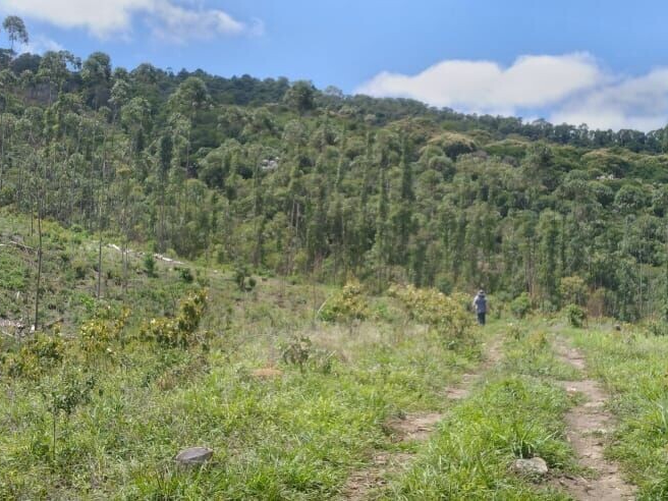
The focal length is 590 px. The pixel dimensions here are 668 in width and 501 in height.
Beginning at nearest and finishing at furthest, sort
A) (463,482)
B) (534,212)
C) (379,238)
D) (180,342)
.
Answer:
(463,482)
(180,342)
(379,238)
(534,212)

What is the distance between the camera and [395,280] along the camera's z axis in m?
32.4

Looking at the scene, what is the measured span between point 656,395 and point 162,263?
72.1ft

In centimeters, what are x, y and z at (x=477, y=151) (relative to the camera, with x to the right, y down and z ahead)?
(1815, -1262, 7569)

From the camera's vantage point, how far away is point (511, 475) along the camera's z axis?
4.03m

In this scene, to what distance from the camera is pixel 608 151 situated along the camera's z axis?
7512cm

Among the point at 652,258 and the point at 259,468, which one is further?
the point at 652,258

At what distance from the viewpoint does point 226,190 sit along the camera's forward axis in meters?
40.4

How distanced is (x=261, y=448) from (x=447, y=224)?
33851 mm

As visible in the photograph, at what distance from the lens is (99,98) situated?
176 ft

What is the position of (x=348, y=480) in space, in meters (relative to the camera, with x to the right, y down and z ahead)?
(0.10, 1.63, 4.20)

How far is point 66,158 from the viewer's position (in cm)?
3057

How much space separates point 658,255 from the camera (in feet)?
122

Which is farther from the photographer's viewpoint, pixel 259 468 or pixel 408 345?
pixel 408 345

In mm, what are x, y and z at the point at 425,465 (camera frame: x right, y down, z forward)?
(640, 1516, 4182)

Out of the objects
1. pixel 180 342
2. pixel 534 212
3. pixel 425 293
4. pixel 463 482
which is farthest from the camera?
pixel 534 212

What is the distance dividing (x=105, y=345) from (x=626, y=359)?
7.10 metres

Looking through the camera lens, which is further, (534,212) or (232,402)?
(534,212)

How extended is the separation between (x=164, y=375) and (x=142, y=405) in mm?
1157

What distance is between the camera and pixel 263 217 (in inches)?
1410

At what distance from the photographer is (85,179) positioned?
1344 inches

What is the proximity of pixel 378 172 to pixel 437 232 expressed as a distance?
25.2 ft

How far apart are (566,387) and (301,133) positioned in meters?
42.7
